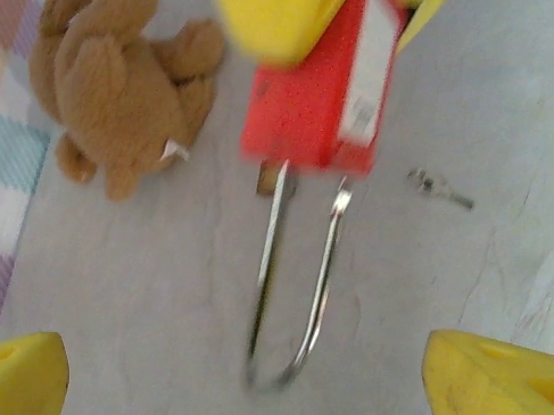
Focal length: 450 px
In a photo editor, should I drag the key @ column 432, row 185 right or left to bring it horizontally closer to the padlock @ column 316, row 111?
left
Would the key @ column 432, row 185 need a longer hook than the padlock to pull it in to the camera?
yes
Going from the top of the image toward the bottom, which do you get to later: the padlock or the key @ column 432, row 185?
the key
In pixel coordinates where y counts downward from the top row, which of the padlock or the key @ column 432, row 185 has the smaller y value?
the padlock
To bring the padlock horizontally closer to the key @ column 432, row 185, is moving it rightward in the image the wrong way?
no
